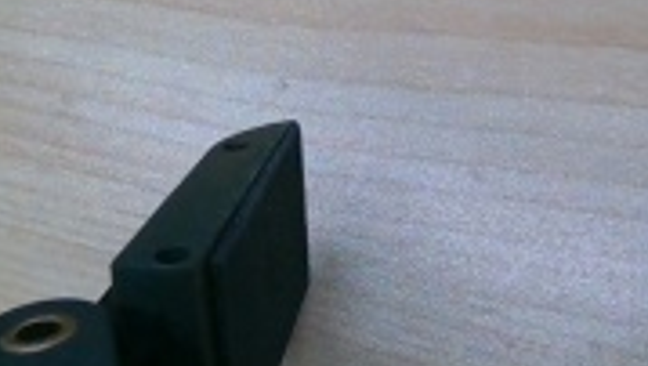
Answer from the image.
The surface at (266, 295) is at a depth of 8.1 cm.
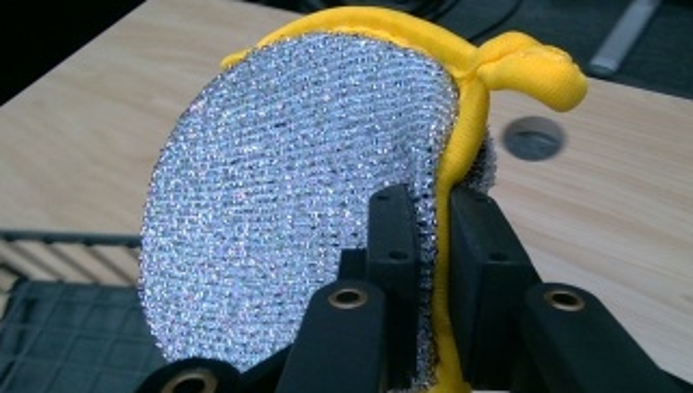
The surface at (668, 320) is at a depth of 25.5 cm.
